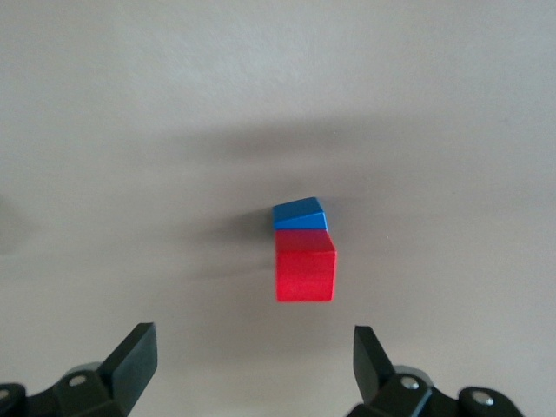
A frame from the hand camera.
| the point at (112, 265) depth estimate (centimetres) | 37.6 |
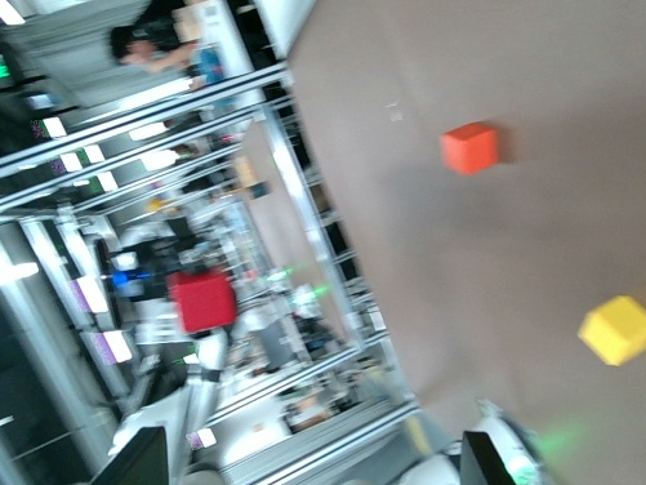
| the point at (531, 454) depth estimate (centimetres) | 95.2 |
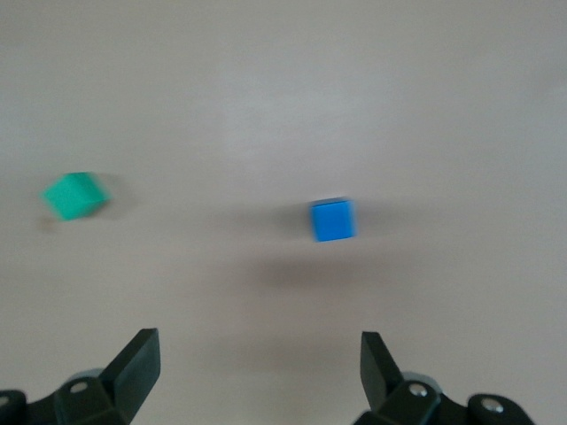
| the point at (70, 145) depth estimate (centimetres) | 49.6 |
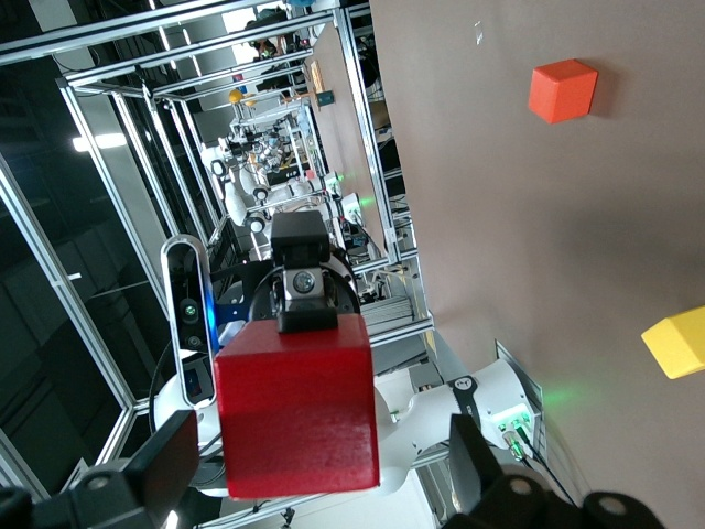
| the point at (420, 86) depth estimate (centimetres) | 104.8 |
